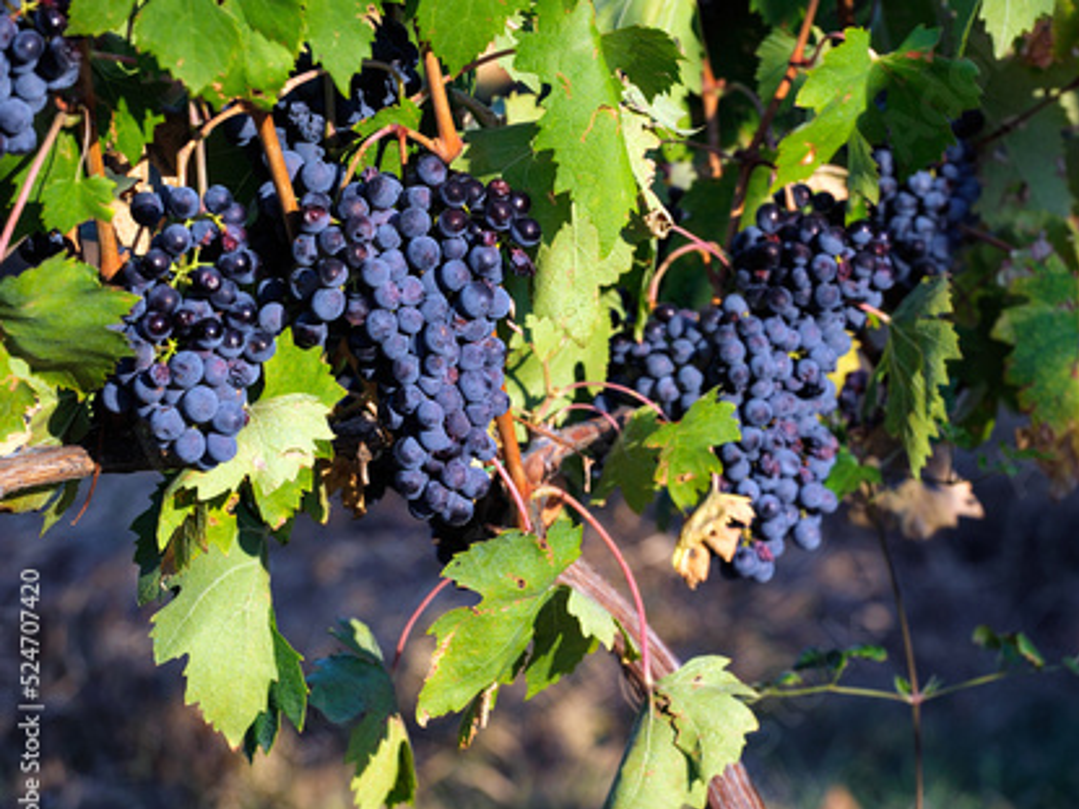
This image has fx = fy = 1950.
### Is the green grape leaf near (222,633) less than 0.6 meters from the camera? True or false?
false

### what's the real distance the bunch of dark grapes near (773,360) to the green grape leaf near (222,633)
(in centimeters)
~28.1 centimeters

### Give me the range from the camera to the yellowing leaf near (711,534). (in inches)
~35.4 inches

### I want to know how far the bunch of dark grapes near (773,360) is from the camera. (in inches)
~35.8 inches

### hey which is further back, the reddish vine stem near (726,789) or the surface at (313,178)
the reddish vine stem near (726,789)

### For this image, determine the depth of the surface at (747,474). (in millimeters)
~922 millimeters

